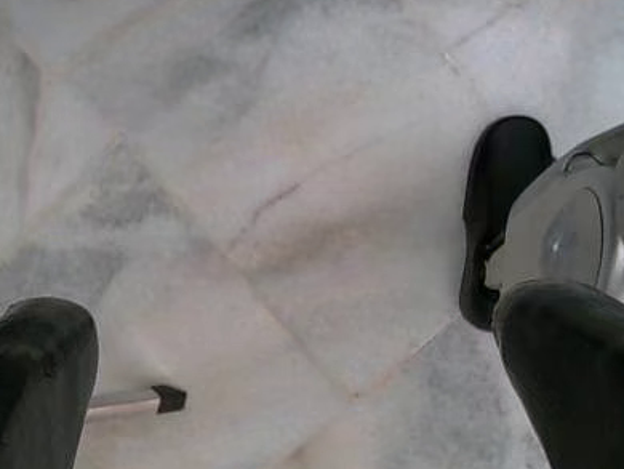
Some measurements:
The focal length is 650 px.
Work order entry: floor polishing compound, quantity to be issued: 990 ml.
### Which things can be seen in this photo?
The photo shows a stone-tiled floor, two dark gripper fingers, a pale bar with a black tip, and a grey object beside an elongated black part.

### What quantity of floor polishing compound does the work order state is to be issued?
990 ml.

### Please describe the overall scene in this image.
The camera looks down at a polished floor of pale, veined stone tiles, with two dark gripper fingers entering from the lower corners. A grey object with an elongated black part stands at the right edge, and a light bar with a black tip lies at the lower left. The middle of the floor is clear.

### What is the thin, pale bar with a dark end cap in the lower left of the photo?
It appears to be a light-coloured rod or leg fitted with a black cap, although the object to which it belongs is not clearly visible.

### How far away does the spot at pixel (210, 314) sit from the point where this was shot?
0.657 metres

